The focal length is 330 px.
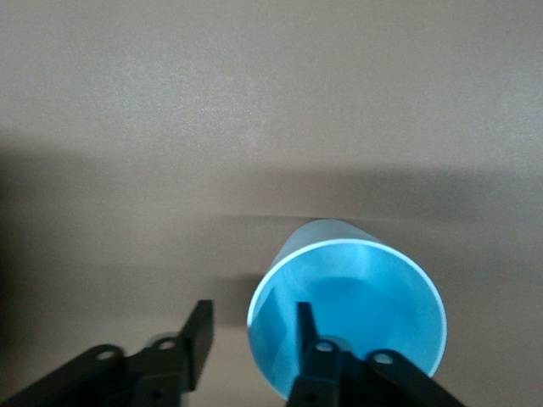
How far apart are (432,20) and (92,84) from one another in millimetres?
200

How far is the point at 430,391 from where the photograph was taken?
0.093 metres

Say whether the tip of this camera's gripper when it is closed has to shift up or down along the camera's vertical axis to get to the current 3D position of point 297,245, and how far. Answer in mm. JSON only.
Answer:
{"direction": "up", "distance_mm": 46}

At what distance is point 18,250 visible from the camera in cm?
22.0

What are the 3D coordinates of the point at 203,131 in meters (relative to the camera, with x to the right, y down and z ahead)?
(-0.043, -0.046, 0.199)

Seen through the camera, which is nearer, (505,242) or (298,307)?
(298,307)

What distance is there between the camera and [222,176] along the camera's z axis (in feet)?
0.666

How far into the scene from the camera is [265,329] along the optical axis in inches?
5.88

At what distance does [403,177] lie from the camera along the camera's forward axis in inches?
7.73

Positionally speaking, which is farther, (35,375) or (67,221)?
(35,375)

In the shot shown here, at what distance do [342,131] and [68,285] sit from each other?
207mm

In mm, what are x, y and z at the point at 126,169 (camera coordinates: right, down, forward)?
(-93, -24, 206)

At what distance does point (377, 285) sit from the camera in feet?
0.624

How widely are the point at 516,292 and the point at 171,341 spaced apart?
208 millimetres

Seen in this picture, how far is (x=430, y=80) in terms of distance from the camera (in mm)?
186

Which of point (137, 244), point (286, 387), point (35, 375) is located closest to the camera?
point (286, 387)

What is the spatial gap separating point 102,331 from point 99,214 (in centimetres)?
8.4

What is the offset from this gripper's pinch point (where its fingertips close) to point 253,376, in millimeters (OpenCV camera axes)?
(-4, 55, 62)

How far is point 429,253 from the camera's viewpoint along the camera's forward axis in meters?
0.203

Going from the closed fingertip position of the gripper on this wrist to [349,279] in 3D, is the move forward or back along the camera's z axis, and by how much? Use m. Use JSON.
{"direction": "forward", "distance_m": 0.043}

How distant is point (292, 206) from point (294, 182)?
0.58 inches

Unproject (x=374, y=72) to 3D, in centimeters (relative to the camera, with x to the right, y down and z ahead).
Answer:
(5.7, -7.7, 18.7)

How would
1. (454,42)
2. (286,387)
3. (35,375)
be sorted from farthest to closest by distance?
1. (35,375)
2. (454,42)
3. (286,387)

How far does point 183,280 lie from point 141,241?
0.123ft

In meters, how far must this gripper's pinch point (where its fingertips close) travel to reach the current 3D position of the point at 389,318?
0.070

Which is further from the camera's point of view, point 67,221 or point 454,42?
point 67,221

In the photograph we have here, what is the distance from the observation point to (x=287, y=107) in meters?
0.193
